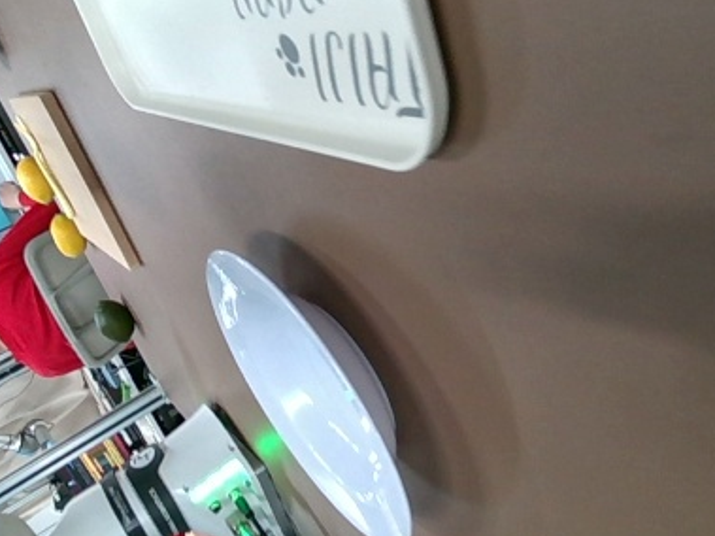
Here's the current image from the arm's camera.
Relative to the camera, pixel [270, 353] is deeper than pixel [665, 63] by 35 centimetres.
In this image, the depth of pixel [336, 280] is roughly 41 centimetres.
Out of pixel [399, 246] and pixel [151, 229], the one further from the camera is pixel [151, 229].
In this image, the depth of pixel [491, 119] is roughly 23 centimetres.
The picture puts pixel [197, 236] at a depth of 63 centimetres.
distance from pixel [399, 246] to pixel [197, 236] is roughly 34 centimetres
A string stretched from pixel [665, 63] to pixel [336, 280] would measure 25 centimetres.
